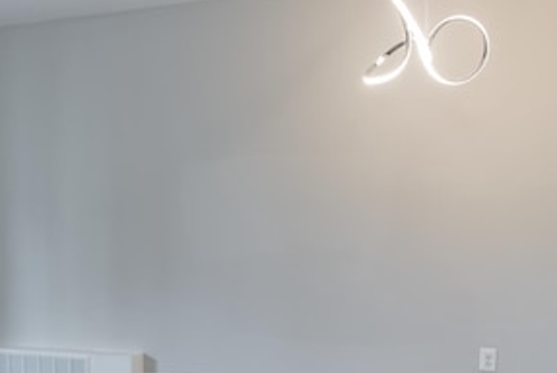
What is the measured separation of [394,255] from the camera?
3475mm

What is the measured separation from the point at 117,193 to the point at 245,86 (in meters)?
1.21

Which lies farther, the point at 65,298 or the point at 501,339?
the point at 65,298

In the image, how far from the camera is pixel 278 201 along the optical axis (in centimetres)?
379

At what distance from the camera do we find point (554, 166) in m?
3.15

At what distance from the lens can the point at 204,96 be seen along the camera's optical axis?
405 centimetres

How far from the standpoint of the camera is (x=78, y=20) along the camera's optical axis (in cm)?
448

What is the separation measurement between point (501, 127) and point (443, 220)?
632 mm

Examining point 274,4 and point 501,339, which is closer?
point 501,339

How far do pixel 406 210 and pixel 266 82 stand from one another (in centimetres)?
124

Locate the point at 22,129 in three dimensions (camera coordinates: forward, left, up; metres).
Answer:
(4.63, 1.87, 0.40)

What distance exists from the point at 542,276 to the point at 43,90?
3.70 meters

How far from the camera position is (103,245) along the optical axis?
4298mm

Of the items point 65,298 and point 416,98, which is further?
point 65,298

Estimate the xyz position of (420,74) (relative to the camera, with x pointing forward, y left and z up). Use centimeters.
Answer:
(347, -86, 66)

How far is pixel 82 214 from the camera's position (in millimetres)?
4387

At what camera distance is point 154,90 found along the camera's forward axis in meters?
4.21

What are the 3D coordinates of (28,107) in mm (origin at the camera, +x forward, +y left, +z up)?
(4612, 1814, 559)

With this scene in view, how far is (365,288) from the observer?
3.54m

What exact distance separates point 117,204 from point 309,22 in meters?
1.84

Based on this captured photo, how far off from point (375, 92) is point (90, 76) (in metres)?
2.11
